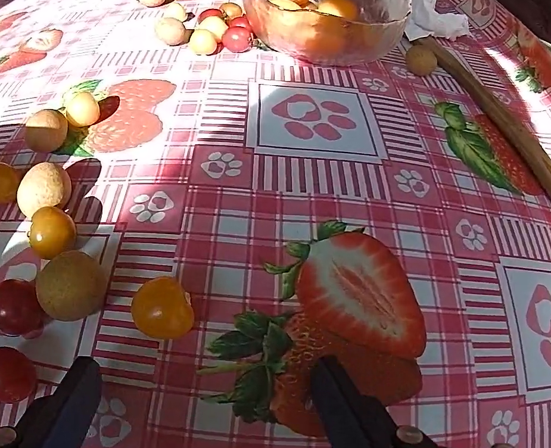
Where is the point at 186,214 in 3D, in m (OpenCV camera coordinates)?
(-0.038, -0.004, 0.156)

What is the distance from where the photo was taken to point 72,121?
0.18 meters

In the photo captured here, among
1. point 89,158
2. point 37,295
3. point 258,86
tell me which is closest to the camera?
point 37,295

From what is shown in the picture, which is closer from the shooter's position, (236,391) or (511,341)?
(236,391)

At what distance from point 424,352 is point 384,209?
6.8 centimetres

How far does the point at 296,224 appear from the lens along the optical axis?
15.9cm

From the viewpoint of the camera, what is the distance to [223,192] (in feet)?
0.54

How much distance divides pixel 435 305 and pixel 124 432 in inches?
5.10

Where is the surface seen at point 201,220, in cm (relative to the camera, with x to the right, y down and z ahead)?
(-3.2, -0.2, 15.5)

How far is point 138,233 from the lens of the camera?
5.84 inches

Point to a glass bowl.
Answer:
(324,20)

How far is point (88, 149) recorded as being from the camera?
0.18 m

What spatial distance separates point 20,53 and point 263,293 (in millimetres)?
323

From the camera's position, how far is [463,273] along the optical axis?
0.15 m

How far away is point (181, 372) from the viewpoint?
11.7 centimetres

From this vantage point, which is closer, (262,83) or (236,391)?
(236,391)

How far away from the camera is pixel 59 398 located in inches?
2.83
